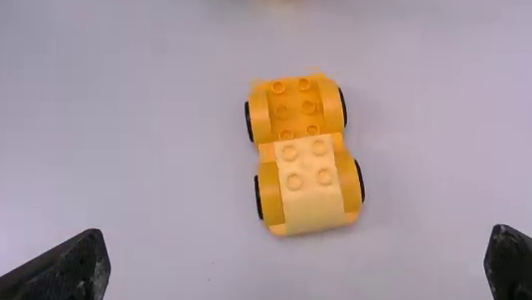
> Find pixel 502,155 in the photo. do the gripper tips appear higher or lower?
lower
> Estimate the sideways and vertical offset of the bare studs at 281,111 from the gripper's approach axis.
left: 1.0 centimeters / down: 3.4 centimeters
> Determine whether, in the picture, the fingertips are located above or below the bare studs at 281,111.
below
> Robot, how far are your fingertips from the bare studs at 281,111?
14.7 centimeters
